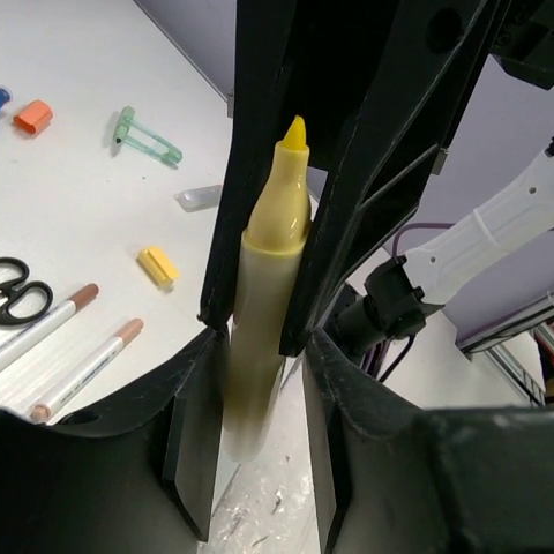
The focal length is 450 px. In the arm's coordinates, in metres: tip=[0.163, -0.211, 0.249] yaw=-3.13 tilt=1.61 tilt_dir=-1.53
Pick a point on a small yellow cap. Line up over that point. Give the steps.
Small yellow cap: at (293, 141)
Going straight down, the gripper lands at: (264, 332)
Offset right in the picture ≈ -0.038 m (as if seen from straight overhead; perspective puts the point's pixel right of the landing spot)
Offset up in the picture ≈ -0.002 m
Picture right, in the arm's axes = (cos(yaw), sin(yaw)) = (cos(-3.13), sin(-3.13)) = (-1.000, -0.012)
Picture up, in the arm's axes = (-sin(yaw), cos(yaw)) = (0.012, -1.000)
Move = offset right * picture right + offset up * picture up = -0.038 * (-1.000, -0.012) + (-0.002) * (0.012, -1.000) = (0.038, 0.002) m
New position = tip + move = (0.163, -0.211) + (0.038, 0.002) = (0.201, -0.209) m
Distance to move = sqrt(0.038^2 + 0.002^2) = 0.038 m
Lined up already (within 0.02 m)? 0.038 >= 0.02, so no
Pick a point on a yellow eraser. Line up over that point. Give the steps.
Yellow eraser: at (152, 259)
Going straight down, the gripper lands at: (264, 332)
Offset right in the picture ≈ 0.032 m (as if seen from straight overhead; perspective puts the point's pixel left of the landing spot)
Offset up in the picture ≈ 0.238 m
Picture right, in the arm's axes = (cos(yaw), sin(yaw)) = (cos(-3.13), sin(-3.13)) = (-1.000, -0.012)
Picture up, in the arm's axes = (-sin(yaw), cos(yaw)) = (0.012, -1.000)
Move = offset right * picture right + offset up * picture up = 0.032 * (-1.000, -0.012) + 0.238 * (0.012, -1.000) = (-0.029, -0.238) m
New position = tip + move = (0.163, -0.211) + (-0.029, -0.238) = (0.134, -0.449) m
Distance to move = sqrt((-0.029)^2 + (-0.238)^2) = 0.240 m
Lined up already (within 0.02 m)? 0.240 >= 0.02, so no
